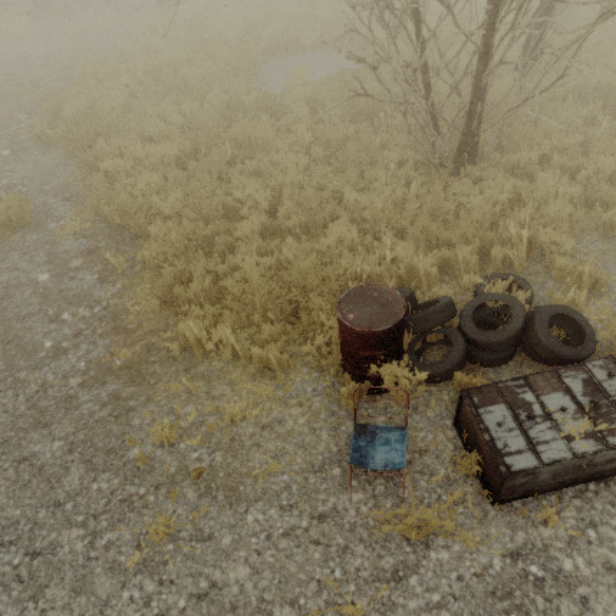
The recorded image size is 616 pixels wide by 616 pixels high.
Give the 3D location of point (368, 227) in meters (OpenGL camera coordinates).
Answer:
(0.86, 1.10, -6.52)

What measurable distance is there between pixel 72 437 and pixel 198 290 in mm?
1985

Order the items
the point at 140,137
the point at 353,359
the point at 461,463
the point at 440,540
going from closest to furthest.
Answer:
the point at 440,540 < the point at 461,463 < the point at 353,359 < the point at 140,137

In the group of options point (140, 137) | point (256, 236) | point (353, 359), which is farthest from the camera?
point (140, 137)

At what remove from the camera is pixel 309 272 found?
4.91 m

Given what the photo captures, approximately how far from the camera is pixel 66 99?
34.2 feet

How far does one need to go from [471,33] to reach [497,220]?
215 centimetres

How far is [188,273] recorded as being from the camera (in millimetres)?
5921

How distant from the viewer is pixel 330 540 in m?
3.31

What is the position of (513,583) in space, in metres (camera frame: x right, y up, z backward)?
(1.41, -1.89, -2.93)

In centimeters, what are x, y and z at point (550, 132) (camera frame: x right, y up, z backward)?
(382, 272, -729)

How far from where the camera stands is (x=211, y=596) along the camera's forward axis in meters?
3.13

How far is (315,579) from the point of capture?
3.12 m

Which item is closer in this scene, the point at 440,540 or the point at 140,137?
the point at 440,540

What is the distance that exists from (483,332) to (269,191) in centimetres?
363

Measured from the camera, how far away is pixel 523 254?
5.24 m

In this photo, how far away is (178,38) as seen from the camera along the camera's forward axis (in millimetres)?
13757

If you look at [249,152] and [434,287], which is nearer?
[434,287]

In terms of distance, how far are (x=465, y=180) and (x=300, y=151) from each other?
2779 mm

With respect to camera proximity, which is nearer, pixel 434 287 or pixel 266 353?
pixel 266 353

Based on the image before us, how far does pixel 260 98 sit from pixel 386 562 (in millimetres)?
9045

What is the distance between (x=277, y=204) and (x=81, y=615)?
5428 millimetres

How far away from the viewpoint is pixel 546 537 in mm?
3123
